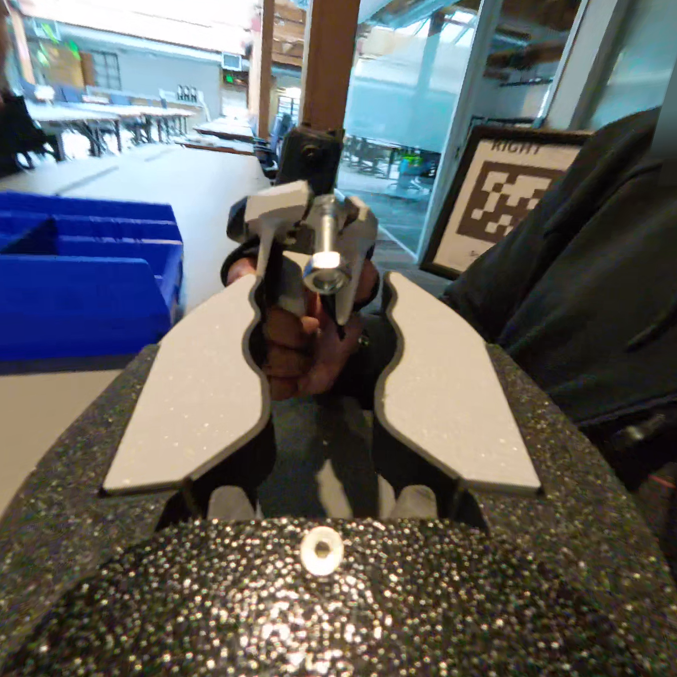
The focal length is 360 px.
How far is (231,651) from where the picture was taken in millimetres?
44

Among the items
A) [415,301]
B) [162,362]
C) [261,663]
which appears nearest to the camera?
[261,663]

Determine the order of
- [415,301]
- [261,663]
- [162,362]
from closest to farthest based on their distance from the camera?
1. [261,663]
2. [162,362]
3. [415,301]

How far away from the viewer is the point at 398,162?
14.240ft

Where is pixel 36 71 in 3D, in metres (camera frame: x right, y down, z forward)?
(-4.193, -3.718, 4.484)

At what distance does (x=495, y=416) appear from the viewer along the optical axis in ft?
0.26

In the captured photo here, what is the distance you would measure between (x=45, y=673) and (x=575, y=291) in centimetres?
32.0

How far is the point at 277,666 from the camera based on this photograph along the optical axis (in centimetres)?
4.4

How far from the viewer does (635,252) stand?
0.801 ft

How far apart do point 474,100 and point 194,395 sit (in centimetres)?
330.0

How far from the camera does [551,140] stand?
0.62m

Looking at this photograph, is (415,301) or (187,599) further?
(415,301)

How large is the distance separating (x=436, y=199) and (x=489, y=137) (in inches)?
99.26

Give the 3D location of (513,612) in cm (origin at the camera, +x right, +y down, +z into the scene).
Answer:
(2.2, 3.4, 4.9)

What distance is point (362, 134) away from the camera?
4.48 m

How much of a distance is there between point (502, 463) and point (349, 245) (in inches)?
4.84

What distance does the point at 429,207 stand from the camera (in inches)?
123.00

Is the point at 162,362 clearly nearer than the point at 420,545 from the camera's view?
No

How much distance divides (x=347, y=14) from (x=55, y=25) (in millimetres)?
5820

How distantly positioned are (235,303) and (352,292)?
0.09 meters

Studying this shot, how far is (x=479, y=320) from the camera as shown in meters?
0.41

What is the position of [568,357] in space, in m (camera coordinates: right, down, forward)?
(0.162, 0.011, 0.262)
